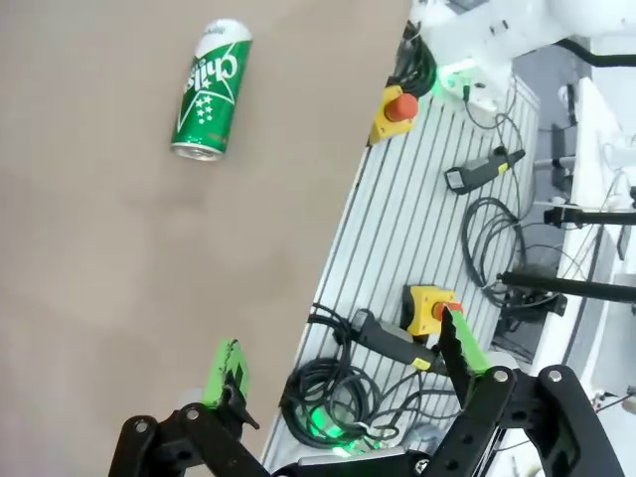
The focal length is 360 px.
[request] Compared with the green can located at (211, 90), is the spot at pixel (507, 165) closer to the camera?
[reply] no
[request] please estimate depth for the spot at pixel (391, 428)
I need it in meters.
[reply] 0.555 meters
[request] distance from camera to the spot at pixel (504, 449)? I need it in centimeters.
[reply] 60.7 centimeters
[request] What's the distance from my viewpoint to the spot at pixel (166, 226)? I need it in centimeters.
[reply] 32.4 centimeters
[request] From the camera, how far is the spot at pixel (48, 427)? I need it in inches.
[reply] 10.6 inches
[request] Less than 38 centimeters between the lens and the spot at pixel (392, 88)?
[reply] no
